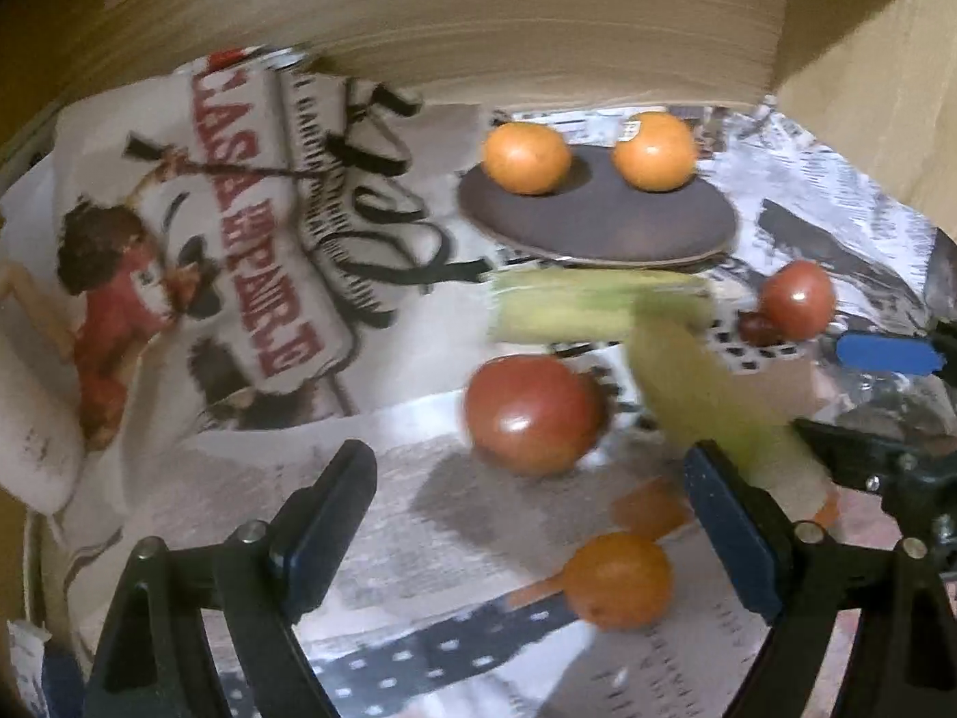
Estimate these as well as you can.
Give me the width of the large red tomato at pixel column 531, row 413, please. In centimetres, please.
Maybe 5.2 centimetres.
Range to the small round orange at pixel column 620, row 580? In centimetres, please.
Depth: 10.5 centimetres.
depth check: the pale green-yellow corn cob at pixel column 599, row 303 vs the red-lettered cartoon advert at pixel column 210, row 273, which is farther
It's the red-lettered cartoon advert.
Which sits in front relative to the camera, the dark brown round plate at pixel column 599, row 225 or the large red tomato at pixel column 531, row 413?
It looks like the large red tomato is nearer.
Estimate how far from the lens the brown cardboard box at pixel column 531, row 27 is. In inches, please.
The camera is 11.9 inches from the brown cardboard box at pixel column 531, row 27.
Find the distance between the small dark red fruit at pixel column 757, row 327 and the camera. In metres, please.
Somewhere near 0.204 metres.
